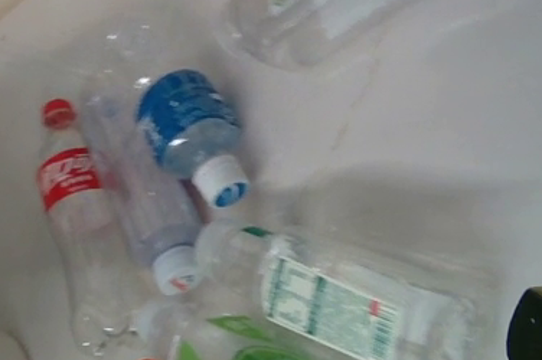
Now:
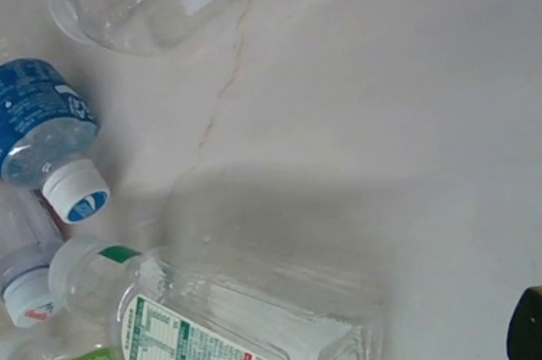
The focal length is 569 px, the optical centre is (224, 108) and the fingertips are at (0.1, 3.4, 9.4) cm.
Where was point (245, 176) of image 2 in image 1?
[372, 175]
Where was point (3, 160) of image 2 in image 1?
[165, 149]
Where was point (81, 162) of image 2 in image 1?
[227, 157]
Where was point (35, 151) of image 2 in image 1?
[191, 144]
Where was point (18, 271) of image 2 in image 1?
[167, 244]
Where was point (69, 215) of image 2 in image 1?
[216, 200]
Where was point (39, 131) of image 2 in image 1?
[196, 128]
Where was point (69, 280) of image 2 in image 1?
[213, 251]
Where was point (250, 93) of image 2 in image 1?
[379, 105]
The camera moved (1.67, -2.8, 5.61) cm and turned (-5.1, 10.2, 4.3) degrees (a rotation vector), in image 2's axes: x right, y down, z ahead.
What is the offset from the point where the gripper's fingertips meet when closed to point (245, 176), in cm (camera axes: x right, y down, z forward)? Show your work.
In image 1: (372, 175)
Lens distortion: small
Corrected for the turn = (372, 175) rotated by (5.1, -10.2, -4.3) degrees = (270, 116)
Shift in y = 116 - 176 = -60 px
Pixels from centre = 116 - 108 = 8 px
Depth = (focal length * move down - pixels from centre * move ahead) / shift = (569 * (-2.8) - 8 * 5.61) / (-60) = (-1593.2 - 44.88) / (-60) = -1638.08 / (-60) = 27.3 cm
Right of the camera = (x - centre x) * depth / focal length = (245 - 224) * 27.3 / 569 = 1.0 cm
Down from the camera = (y - centre y) * depth / focal length = (176 - 108) * 27.3 / 569 = 3.3 cm
Offset = (right, down, depth) - fingertips = (1.0, 3.3, 27.3) - (0.1, 3.4, 9.4) = (0.9, -0.1, 17.9) cm
Is that point where the fingertips would close? no
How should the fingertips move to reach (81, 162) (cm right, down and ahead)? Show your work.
In image 1: (227, 157)
Lens distortion: small
Corrected for the turn = (227, 157) rotated by (5.1, -10.2, -4.3) degrees = (127, 110)
Shift in y = 110 - 162 = -52 px
Pixels from centre = 110 - 108 = 2 px
Depth = (focal length * move down - pixels from centre * move ahead) / shift = (569 * (-2.8) - 2 * 5.61) / (-52) = (-1593.2 - 11.22) / (-52) = -1604.42 / (-52) = 30.9 cm
Right of the camera = (x - centre x) * depth / focal length = (81 - 224) * 30.9 / 569 = -7.8 cm
Down from the camera = (y - centre y) * depth / focal length = (162 - 108) * 30.9 / 569 = 2.9 cm
Offset = (right, down, depth) - fingertips = (-7.8, 2.9, 30.9) - (0.1, 3.4, 9.4) = (-7.9, -0.5, 21.5) cm
Is that point where the fingertips would close? no
